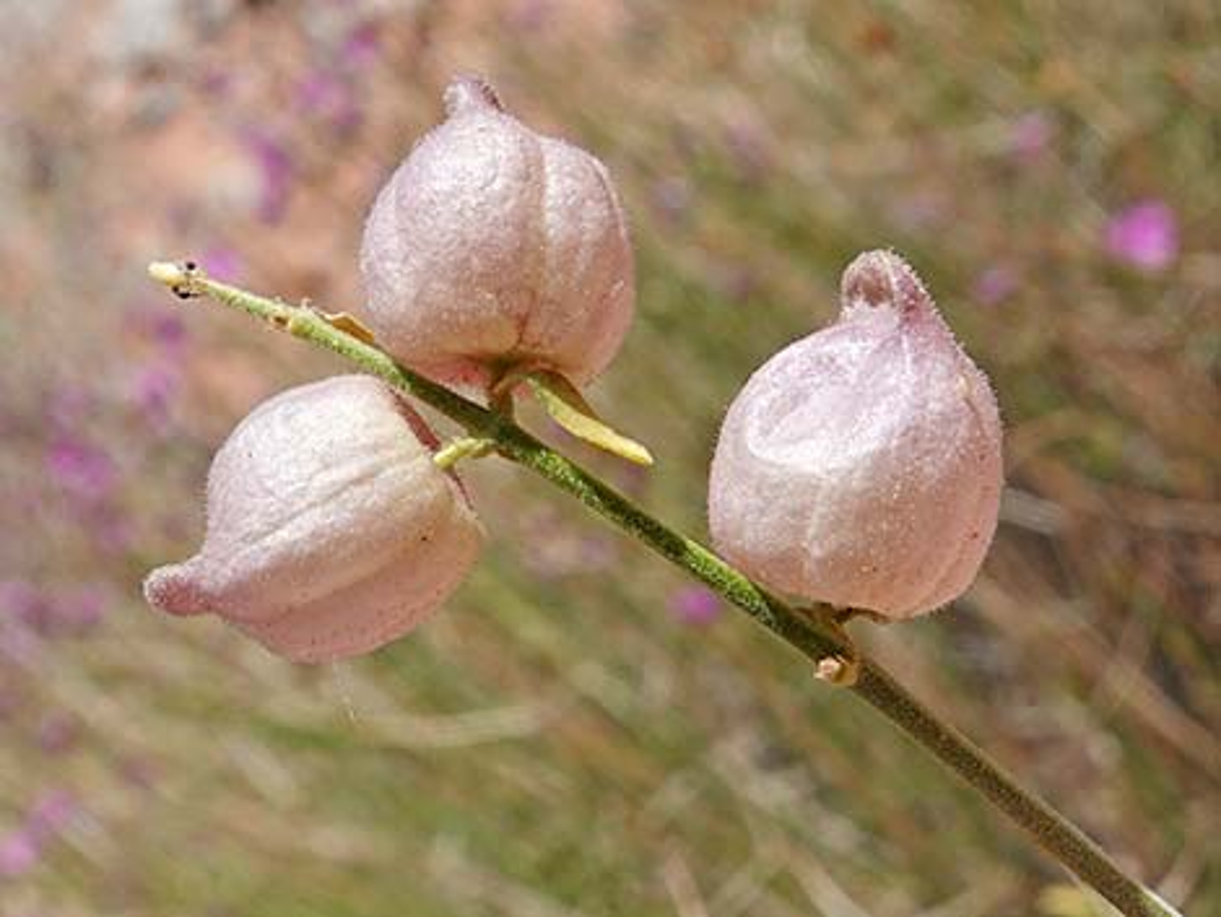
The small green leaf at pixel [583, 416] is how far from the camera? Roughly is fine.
0.14m
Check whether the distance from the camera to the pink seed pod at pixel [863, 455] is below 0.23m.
yes
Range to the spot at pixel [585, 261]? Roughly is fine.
0.15m
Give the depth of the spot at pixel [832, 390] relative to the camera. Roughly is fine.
0.14m
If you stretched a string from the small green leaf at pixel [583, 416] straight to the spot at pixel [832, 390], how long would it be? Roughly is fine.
0.01m
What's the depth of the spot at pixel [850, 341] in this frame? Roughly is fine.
0.14m
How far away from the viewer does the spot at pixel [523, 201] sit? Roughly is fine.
0.14m
